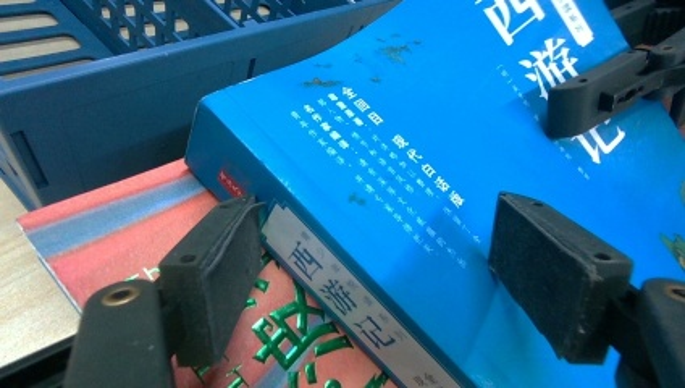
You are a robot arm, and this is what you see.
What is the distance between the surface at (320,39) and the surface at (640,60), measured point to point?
around 13.5 centimeters
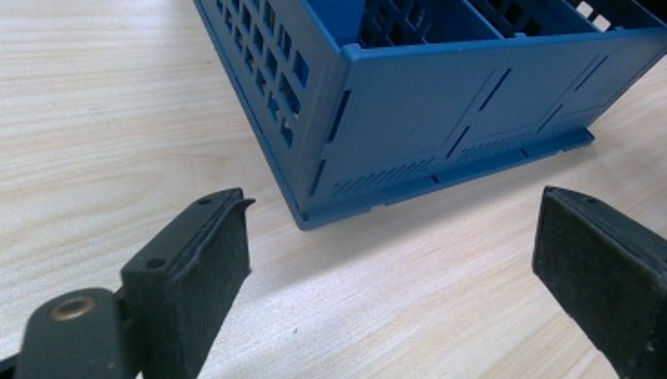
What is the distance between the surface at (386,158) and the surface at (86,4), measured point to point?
around 21.0 centimeters
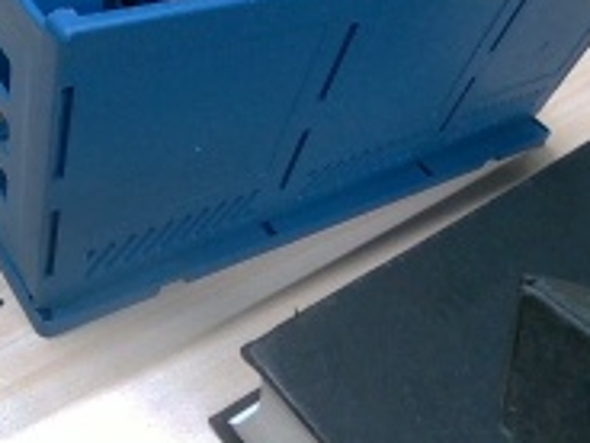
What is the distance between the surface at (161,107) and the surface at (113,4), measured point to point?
around 13.3 centimeters
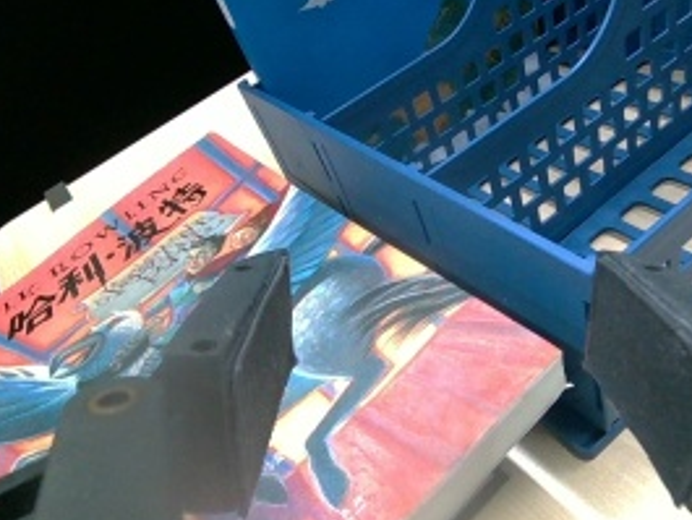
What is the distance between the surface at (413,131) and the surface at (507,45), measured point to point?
around 7.6 centimeters
